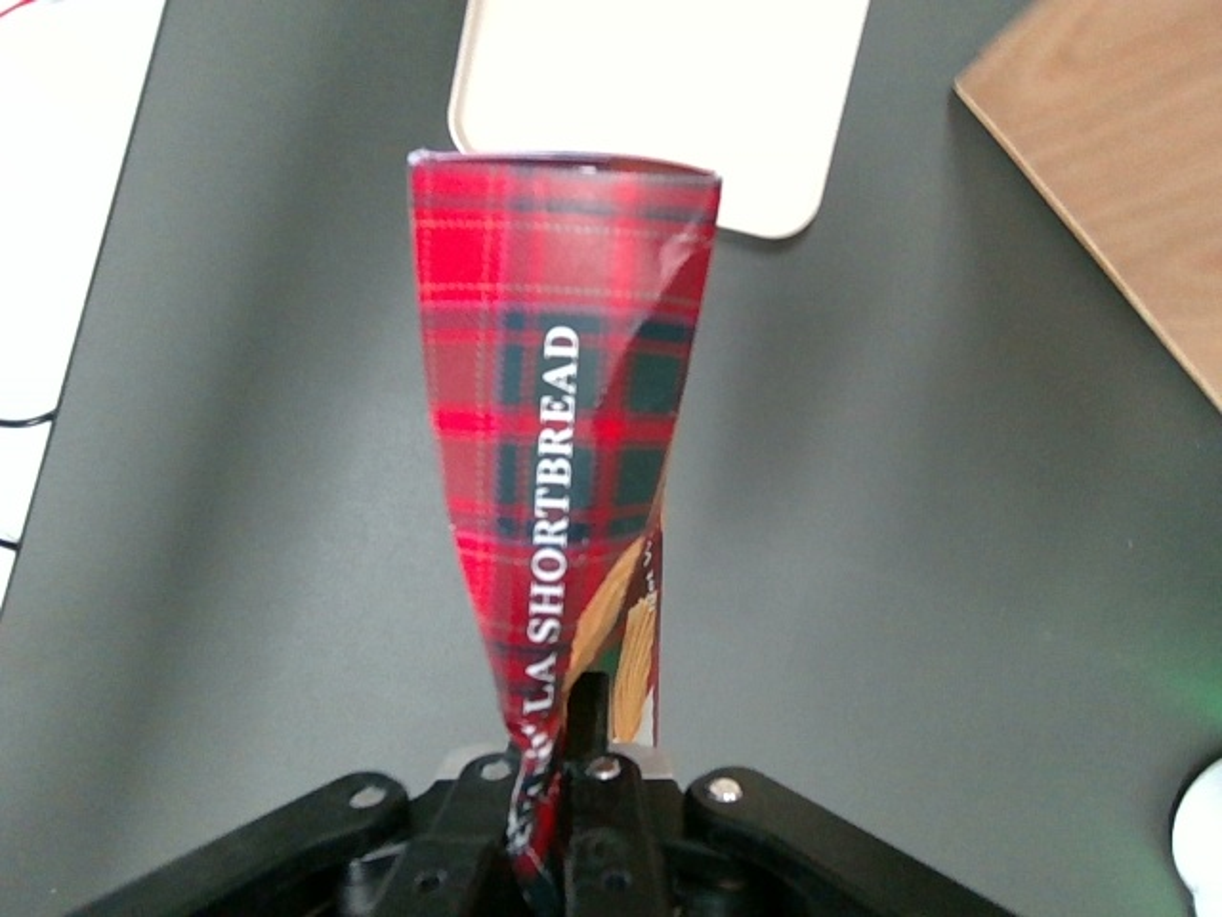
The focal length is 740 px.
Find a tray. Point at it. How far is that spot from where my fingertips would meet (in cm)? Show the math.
Where the fingertips would meet: pixel (562, 705), depth: about 16.3 cm
Tray: pixel (659, 96), depth: about 51.7 cm
Forward = object depth - fingertip depth = 51.7 - 16.3 = 35.4 cm
Right of the fingertips: about 4.2 cm
Down from the fingertips: about -31.3 cm
Straight-line distance = sqrt(forward^2 + right^2 + down^2) = sqrt(35.4^2 + 4.2^2 + (-31.3)^2) = 47.4 cm
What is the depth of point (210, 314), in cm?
52.6
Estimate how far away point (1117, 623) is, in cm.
59.4
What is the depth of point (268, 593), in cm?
55.7
